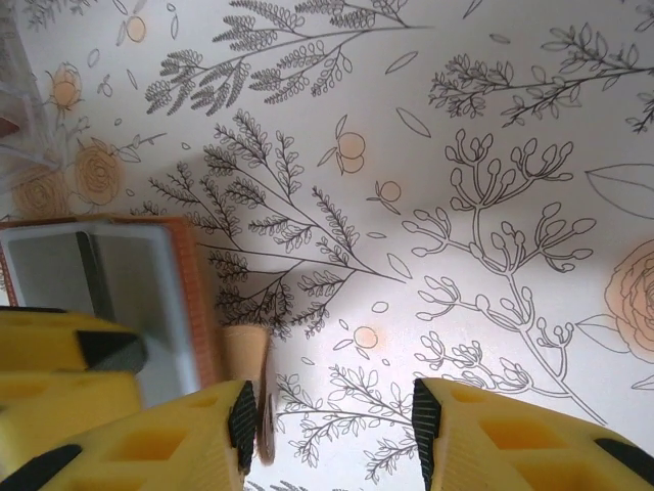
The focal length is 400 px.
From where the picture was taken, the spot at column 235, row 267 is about 163 millimeters away.
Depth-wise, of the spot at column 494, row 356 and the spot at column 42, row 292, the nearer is the spot at column 494, row 356.
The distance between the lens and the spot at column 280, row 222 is 151 millimeters.
